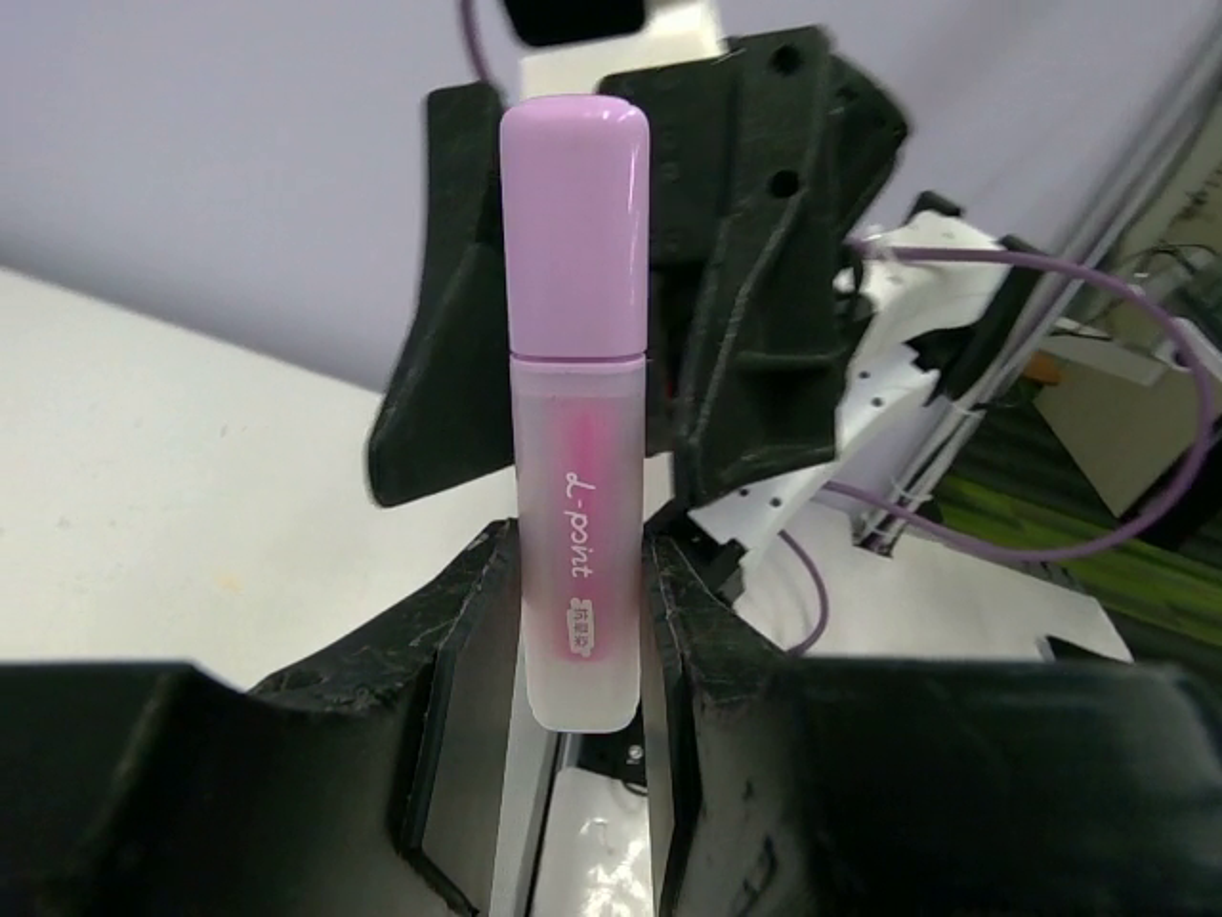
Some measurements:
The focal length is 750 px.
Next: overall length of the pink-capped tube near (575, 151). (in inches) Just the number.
4.7

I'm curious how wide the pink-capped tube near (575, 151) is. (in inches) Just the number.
0.9

